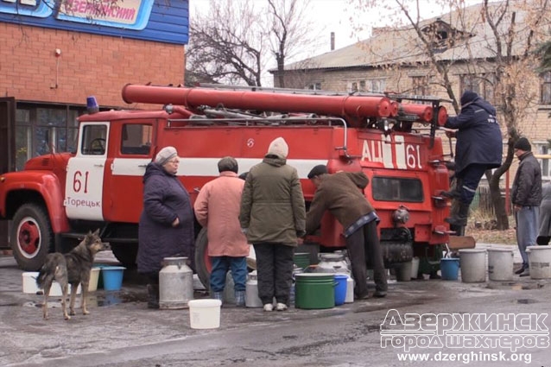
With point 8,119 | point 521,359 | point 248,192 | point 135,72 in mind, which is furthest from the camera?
point 135,72

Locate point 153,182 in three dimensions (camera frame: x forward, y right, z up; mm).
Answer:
(11609, -1417, 10)

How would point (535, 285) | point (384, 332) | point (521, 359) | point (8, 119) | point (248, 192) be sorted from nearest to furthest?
1. point (521, 359)
2. point (384, 332)
3. point (248, 192)
4. point (535, 285)
5. point (8, 119)

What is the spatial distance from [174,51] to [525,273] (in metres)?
11.0

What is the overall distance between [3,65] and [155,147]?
703cm

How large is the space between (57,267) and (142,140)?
12.3 feet

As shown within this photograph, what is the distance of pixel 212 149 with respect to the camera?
13266 mm

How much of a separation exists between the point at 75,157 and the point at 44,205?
1041 millimetres

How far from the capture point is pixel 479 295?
12.3 m

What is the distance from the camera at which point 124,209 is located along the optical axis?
14180 mm

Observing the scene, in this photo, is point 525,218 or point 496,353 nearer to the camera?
point 496,353

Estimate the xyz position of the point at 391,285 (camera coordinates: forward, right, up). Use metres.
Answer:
(13.70, 1.59, -1.39)

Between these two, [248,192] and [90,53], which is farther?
[90,53]

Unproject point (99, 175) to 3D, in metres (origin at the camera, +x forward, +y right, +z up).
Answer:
(14.53, -2.55, 0.11)

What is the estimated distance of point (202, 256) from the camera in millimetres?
12789

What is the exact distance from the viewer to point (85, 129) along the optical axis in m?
15.0

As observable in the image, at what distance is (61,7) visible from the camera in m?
20.5

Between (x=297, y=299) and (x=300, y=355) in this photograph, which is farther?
(x=297, y=299)

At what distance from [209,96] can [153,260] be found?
3.14 meters

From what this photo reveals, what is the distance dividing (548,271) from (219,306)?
5.88m

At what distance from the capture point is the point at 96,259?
18.3 meters

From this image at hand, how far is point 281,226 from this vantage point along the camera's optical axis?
36.7 ft

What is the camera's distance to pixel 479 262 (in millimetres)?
13859
